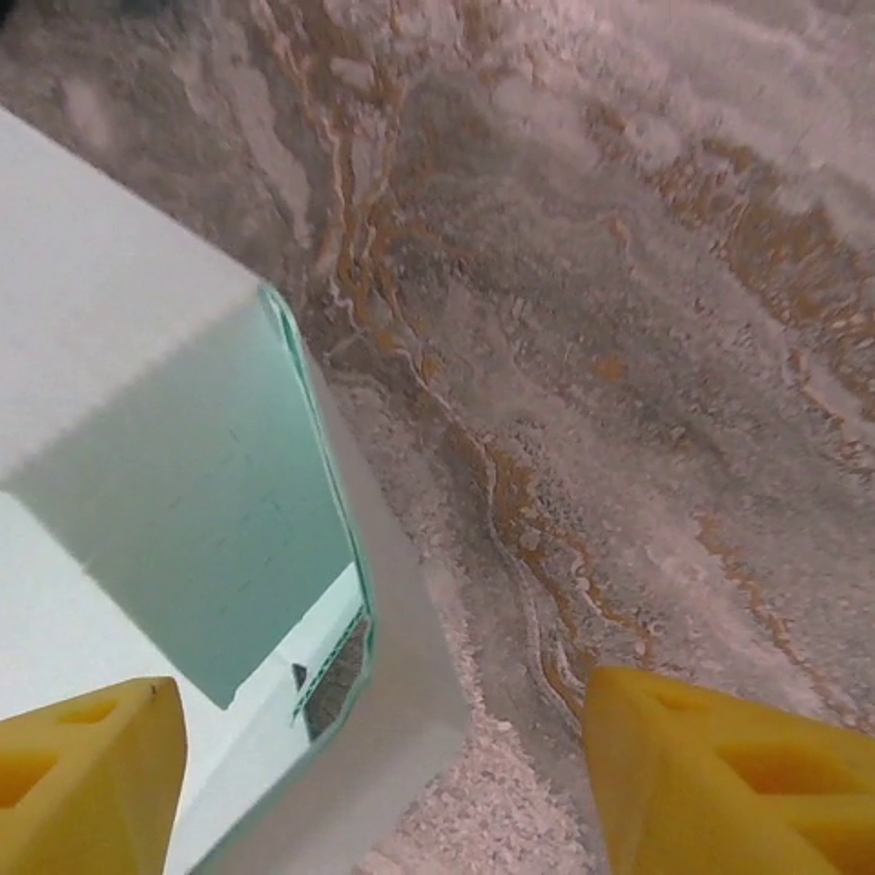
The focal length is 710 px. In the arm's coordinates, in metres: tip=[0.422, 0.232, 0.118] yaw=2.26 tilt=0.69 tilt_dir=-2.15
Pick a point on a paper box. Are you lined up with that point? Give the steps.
Paper box: at (101, 482)
Spot straight below the gripper: (475, 646)
Offset right in the picture ≈ -0.026 m
Offset up in the picture ≈ 0.028 m
Picture right, in the arm's axes = (cos(yaw), sin(yaw)) = (cos(2.26), sin(2.26)) = (-0.636, 0.772)
Picture up, in the arm's axes = (-sin(yaw), cos(yaw)) = (-0.772, -0.636)
Move = offset right × picture right + offset up × picture up = -0.026 × (-0.636, 0.772) + 0.028 × (-0.772, -0.636) = (-0.005, -0.038) m
Target = tip + move = (0.422, 0.232) + (-0.005, -0.038) = (0.417, 0.194) m
Distance to move = √((-0.005)² + (-0.038)²) = 0.038 m
Lined up (within 0.02 m)? 0.038 ≥ 0.02, so no
